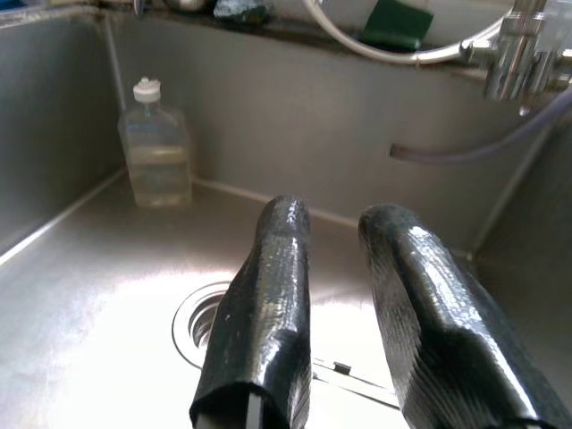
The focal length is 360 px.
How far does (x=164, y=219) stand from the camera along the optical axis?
1.578 ft

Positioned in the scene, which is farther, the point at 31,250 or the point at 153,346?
the point at 31,250

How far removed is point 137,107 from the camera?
419mm

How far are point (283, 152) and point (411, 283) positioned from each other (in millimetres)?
418

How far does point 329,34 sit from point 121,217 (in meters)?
0.343

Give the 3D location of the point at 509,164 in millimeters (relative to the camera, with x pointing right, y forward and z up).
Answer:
(244, 386, 49)

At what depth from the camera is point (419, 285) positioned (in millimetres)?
62

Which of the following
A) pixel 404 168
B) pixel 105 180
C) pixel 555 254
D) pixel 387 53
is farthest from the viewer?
pixel 105 180

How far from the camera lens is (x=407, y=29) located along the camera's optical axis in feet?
1.228

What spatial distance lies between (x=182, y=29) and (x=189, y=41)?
0.046ft

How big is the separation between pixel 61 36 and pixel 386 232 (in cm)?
46.3

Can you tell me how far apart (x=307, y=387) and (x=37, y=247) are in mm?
462

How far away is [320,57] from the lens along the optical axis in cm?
39.0

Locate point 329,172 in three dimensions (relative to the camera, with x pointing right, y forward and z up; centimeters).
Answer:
(5.7, 46.6, 4.8)

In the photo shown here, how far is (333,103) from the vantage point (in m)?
0.414

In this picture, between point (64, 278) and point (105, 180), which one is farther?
point (105, 180)

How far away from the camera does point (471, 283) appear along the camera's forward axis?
6.4 centimetres

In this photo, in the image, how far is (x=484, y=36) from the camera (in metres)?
0.340

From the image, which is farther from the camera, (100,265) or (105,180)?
(105,180)

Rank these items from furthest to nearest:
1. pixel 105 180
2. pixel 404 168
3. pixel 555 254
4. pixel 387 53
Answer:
pixel 105 180
pixel 404 168
pixel 387 53
pixel 555 254

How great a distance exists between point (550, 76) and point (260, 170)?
0.340 m

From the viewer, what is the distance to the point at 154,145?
1.463 ft

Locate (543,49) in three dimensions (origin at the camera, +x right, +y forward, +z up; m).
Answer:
(0.166, 0.227, 0.102)
